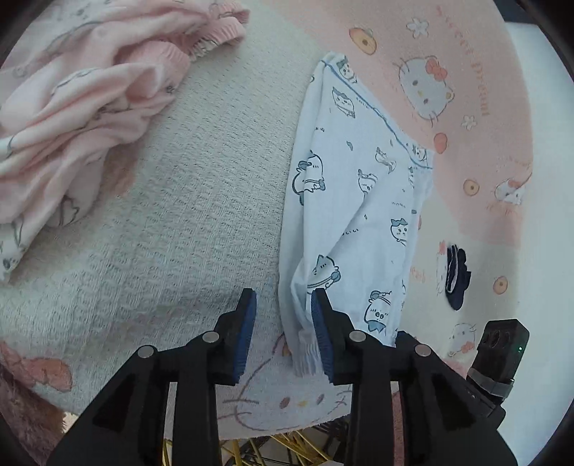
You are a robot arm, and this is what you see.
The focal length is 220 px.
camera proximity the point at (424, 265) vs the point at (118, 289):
point at (118, 289)
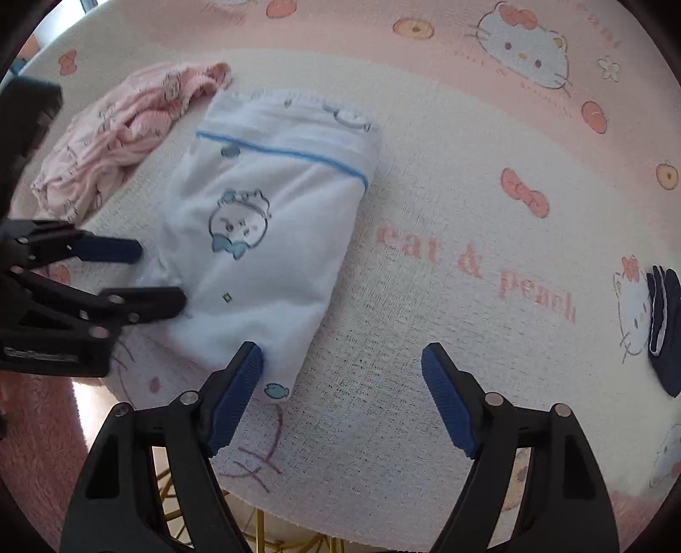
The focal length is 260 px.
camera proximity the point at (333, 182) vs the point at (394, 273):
point at (333, 182)
